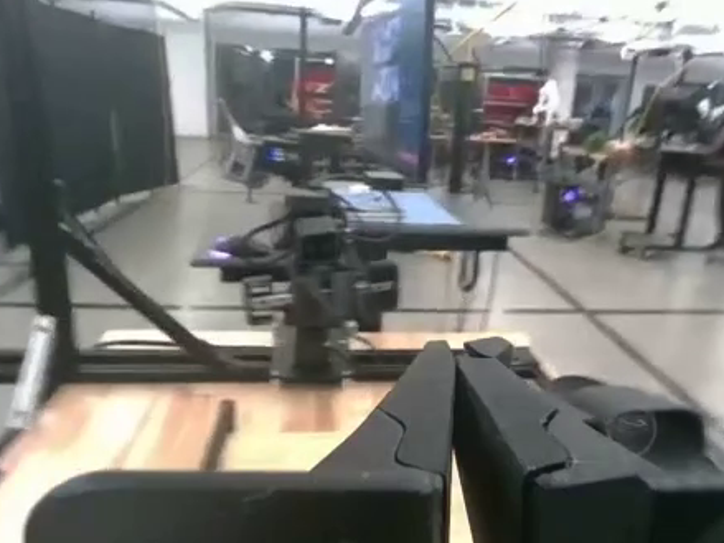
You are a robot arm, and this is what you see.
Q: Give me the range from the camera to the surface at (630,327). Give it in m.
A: 3.210 m
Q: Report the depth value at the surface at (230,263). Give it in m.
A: 1.203 m
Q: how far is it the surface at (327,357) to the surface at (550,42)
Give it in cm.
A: 461.8 cm
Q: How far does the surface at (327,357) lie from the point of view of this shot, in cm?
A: 83.7 cm
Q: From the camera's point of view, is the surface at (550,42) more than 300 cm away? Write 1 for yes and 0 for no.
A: 1
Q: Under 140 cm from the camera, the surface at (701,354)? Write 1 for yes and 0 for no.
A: 0
